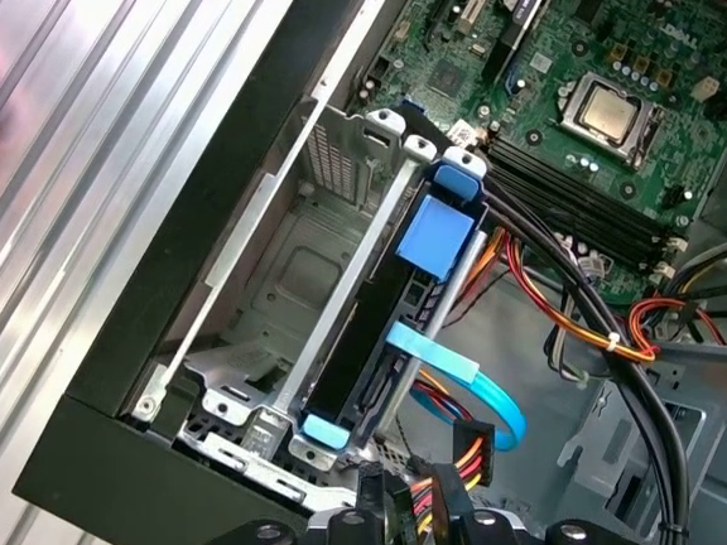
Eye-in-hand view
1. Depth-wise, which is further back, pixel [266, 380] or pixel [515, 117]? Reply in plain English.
Of pixel [266, 380] and pixel [515, 117], the one sitting further away is pixel [515, 117].
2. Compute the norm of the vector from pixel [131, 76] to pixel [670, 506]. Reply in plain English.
The distance separating pixel [131, 76] and pixel [670, 506] is roughly 40.4 cm.
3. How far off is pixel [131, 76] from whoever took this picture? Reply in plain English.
Pixel [131, 76] has a depth from the camera of 35.2 cm.
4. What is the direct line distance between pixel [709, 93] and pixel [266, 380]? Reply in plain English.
Pixel [266, 380] lies at a distance from pixel [709, 93] of about 34.9 cm.
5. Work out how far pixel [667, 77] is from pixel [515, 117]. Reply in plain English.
The estimated distance from pixel [515, 117] to pixel [667, 77] is 11.2 cm.
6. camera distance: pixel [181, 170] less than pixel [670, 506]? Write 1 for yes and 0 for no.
0
